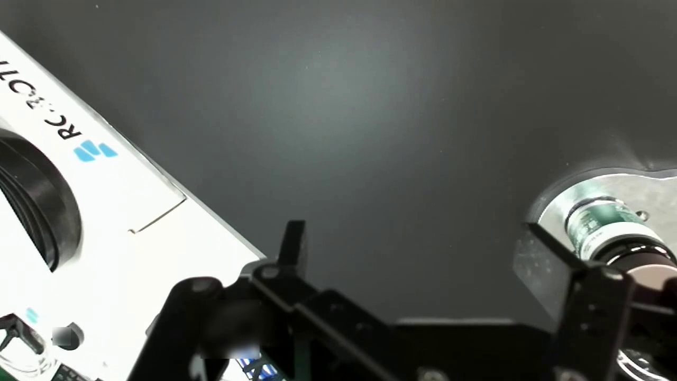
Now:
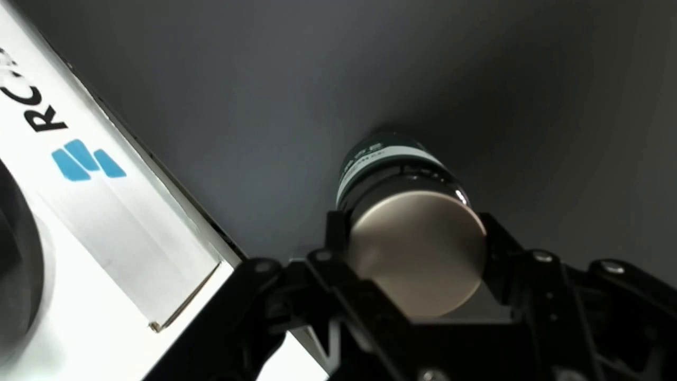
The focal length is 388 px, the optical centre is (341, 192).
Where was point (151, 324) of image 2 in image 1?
[131, 231]
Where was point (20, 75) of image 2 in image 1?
[53, 109]
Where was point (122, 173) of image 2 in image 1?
[116, 154]
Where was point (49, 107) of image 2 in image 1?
[71, 123]
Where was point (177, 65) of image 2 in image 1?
[128, 88]
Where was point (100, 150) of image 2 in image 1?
[102, 143]
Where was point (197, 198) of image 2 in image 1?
[159, 163]
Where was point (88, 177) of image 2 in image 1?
[93, 158]
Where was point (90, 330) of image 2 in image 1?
[106, 236]
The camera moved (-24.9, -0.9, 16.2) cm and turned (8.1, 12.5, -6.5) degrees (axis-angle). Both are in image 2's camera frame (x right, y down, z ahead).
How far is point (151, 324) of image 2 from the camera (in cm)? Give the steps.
In image 1: (131, 231)
Lens distortion: small
With the camera's turn undone = (131, 231) rotated by (-8.1, -12.5, 6.5) degrees = (-10, 265)
Disparity in x = -10 - 151 = -161 px
Pixels from centre = -10 - 341 = -351 px
Depth = (focal length · move right - pixels from centre · move ahead) / disparity = (388 · (-24.9) - (-351) · 16.2) / (-161) = (-9661.2 - (-5686.2)) / (-161) = -3975 / (-161) = 24.7 cm
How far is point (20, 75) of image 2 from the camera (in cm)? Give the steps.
In image 1: (53, 109)
Lens distortion: small
With the camera's turn undone = (53, 109) rotated by (-8.1, -12.5, 6.5) degrees = (-83, 110)
Disparity in x = -83 - 20 = -103 px
Pixels from centre = -83 - 341 = -424 px
Depth = (focal length · move right - pixels from centre · move ahead) / disparity = (388 · (-24.9) - (-424) · 16.2) / (-103) = (-9661.2 - (-6868.8)) / (-103) = -2792.4 / (-103) = 27.1 cm
